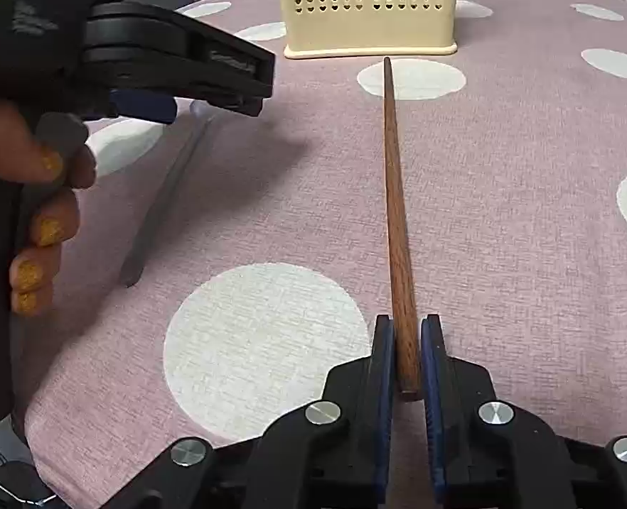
Range to pixel (x=357, y=84)? Measure in centimeters. Digits only.
=> 26.4
The chopstick at (x=395, y=201) and pixel (x=397, y=141): distance? Measure in centimeters. Digits only.
=> 5.0
In terms of distance to the camera, which is greater: pixel (x=527, y=275) or the chopstick at (x=395, y=201)?
=> chopstick at (x=395, y=201)
Is it pixel (x=559, y=233) or pixel (x=334, y=62) that's closer to the camera?
=> pixel (x=559, y=233)
